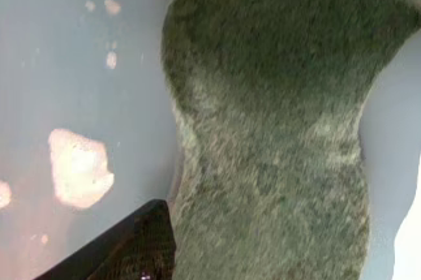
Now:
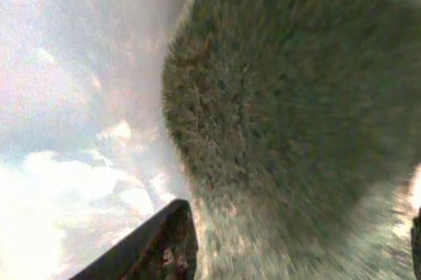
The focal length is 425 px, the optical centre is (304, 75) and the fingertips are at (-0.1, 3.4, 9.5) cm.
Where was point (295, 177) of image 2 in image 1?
[261, 105]
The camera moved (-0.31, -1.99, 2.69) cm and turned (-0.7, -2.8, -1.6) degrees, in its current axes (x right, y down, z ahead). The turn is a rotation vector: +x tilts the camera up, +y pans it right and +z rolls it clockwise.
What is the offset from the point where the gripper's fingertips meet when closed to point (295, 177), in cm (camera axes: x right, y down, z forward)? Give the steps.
Match in image 1: (261, 105)
Lens distortion: small
Without the rotation = (261, 105) rotated by (0.7, 2.8, 1.6) degrees = (281, 99)
Parallax in y = 99 - 177 = -78 px
Pixels from centre = 99 - 75 = 24 px
Depth = (focal length · move down - pixels from centre · move ahead) / parallax = (425 · (-1.99) - 24 · 2.69) / (-78) = (-845.75 - 64.56) / (-78) = -910.31 / (-78) = 11.7 cm
Right of the camera = (x - centre x) · depth / focal length = (295 - 304) · 11.7 / 425 = -0.2 cm
Down from the camera = (y - centre y) · depth / focal length = (177 - 75) · 11.7 / 425 = 2.8 cm
From the fingertips = (right, down, depth) - fingertips = (-0.2, 2.8, 11.7) - (-0.1, 3.4, 9.5) = (-0.1, -0.6, 2.2) cm
If I closed now, would that point be between the fingertips? no
